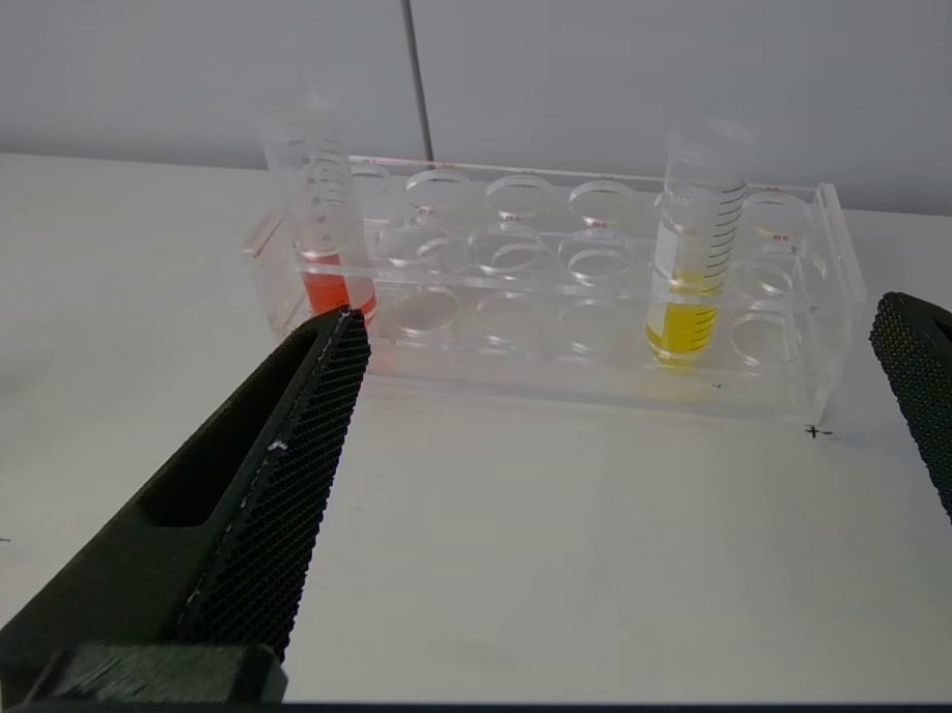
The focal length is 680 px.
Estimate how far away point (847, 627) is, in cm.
23.1
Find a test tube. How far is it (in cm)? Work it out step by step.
Pixel: (302, 129)
Edges: (283, 217), (357, 201)
Size in the image = sqrt((357 - 283)^2 + (217 - 201)^2) = 76 px
Physical size: about 2.9 cm
Depth = focal length * physical size / size in the image = 680 * 2.9 / 76 = 25.9 cm
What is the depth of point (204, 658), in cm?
6.0
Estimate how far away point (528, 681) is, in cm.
21.8
